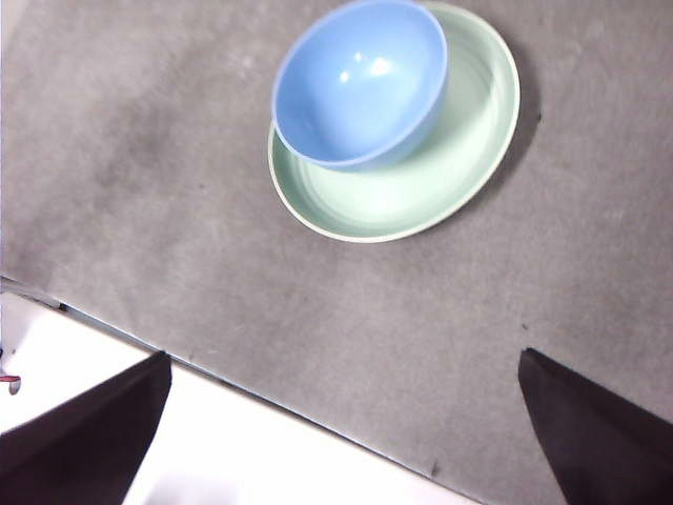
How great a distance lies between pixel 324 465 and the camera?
32.9 centimetres

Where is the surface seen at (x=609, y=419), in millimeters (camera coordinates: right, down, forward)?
(48, 30, 86)

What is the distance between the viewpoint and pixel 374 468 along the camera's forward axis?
0.314 meters

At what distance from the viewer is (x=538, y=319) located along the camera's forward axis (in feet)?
0.975

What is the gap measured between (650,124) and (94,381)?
1.608ft

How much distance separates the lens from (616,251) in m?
0.289

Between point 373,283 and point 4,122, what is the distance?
1.927ft

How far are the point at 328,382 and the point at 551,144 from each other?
0.227 meters

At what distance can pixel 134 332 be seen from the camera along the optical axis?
435 millimetres

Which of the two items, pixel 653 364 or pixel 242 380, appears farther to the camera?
pixel 242 380

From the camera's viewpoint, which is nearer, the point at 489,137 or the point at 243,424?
the point at 489,137

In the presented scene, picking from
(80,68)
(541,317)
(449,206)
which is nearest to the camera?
(541,317)

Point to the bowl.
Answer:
(358, 79)

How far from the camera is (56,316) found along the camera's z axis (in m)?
0.485

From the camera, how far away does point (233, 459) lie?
0.359 metres

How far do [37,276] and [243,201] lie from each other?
26.9cm

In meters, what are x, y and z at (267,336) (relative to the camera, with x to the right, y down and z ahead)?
(-0.061, 0.067, 0.376)

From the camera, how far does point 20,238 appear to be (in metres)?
0.547
